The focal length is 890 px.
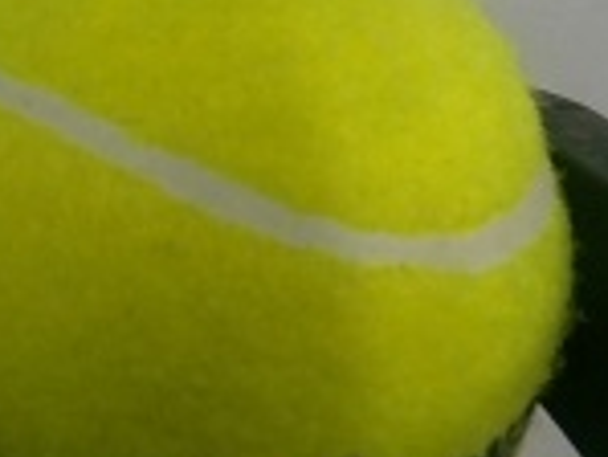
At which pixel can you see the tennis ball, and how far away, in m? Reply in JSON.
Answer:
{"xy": [185, 263], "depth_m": 0.062}

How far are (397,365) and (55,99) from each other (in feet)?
0.102

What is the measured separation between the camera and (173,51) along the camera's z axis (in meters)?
0.064

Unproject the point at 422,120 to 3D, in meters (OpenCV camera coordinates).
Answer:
(0.008, -0.008, 0.070)

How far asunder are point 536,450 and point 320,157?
0.079 m

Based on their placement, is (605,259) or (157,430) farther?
(605,259)

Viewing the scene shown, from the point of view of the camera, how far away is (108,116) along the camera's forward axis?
62mm

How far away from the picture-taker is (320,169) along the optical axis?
2.56 inches

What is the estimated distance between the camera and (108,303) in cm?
6.2

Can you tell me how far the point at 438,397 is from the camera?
0.231ft

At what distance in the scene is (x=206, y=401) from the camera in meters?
0.063

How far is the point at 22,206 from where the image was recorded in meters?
0.062

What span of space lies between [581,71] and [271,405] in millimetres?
90

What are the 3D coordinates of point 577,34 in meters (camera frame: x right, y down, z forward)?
(0.038, -0.028, 0.136)

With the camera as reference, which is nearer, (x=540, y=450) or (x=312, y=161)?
(x=312, y=161)

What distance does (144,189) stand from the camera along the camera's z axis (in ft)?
0.204

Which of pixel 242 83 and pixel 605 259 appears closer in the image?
pixel 242 83

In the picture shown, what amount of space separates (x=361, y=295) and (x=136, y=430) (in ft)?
0.061
